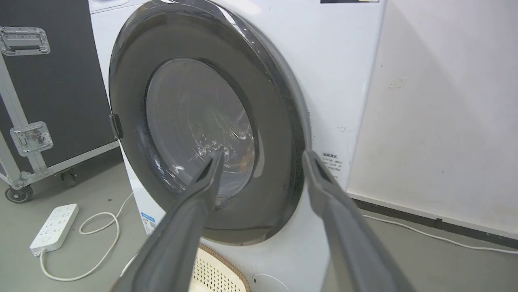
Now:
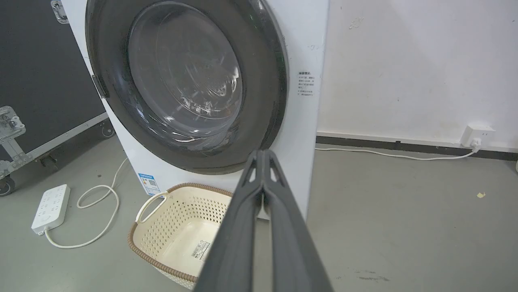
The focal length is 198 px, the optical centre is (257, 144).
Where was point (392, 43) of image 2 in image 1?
[439, 109]
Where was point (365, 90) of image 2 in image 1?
[403, 156]
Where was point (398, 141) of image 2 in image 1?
[439, 219]
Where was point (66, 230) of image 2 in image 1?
[60, 257]
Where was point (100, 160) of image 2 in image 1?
[116, 183]
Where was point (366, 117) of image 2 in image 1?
[402, 186]
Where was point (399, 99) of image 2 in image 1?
[444, 171]
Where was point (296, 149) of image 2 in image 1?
[311, 235]
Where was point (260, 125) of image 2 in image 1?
[268, 205]
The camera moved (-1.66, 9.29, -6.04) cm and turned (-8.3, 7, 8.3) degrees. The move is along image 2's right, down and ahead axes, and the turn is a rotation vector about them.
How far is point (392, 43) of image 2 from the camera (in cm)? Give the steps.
Match in image 1: (439, 109)
Lens distortion: too large to triangulate
Depth by eye ≈ 74.0 cm
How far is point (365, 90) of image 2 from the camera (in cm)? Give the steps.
Match in image 1: (403, 156)
Lens distortion: small
With the camera's turn undone = (403, 156) rotated by (8.3, -7, -8.3) degrees = (368, 109)
Parallax in y = 109 − 90 = 19 px
Pixels from centre = 109 − 144 = -35 px
Depth = (focal length × move down − pixels from centre × move ahead) / parallax = (198 × 9.29 − (-35) × (-6.04)) / 19 = (1839.42 − 211.4) / 19 = 1628.02 / 19 = 85.7 cm
